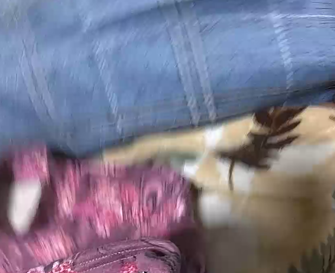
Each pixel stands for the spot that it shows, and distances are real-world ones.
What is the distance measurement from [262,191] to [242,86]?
9.3 cm

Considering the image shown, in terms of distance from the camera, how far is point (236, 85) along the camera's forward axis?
0.694 ft

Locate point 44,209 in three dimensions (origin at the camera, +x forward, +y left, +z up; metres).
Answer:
(0.221, 0.125, -0.069)

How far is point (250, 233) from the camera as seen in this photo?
0.182 metres

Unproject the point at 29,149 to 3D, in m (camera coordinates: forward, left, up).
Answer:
(0.263, 0.162, -0.008)

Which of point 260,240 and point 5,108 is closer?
point 260,240

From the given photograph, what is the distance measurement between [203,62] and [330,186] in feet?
0.521

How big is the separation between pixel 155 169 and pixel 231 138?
7.7 cm

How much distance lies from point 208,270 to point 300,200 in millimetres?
99

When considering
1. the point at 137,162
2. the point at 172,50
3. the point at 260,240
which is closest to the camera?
the point at 260,240

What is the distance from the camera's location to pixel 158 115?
237 mm

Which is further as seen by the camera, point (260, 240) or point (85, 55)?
point (85, 55)

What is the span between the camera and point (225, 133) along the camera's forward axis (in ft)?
0.747

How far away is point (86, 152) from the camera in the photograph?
271mm

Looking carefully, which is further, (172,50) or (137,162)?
(137,162)

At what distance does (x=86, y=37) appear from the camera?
21.0 centimetres

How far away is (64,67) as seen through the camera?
0.225 meters

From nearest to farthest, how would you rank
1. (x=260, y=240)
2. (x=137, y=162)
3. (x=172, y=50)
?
(x=260, y=240) → (x=172, y=50) → (x=137, y=162)

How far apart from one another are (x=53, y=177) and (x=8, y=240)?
0.303 feet

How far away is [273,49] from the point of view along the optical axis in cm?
19.1

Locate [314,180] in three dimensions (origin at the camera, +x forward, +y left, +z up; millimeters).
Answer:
(189, -129, -32)

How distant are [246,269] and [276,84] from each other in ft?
0.522

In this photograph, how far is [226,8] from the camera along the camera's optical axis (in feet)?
0.612
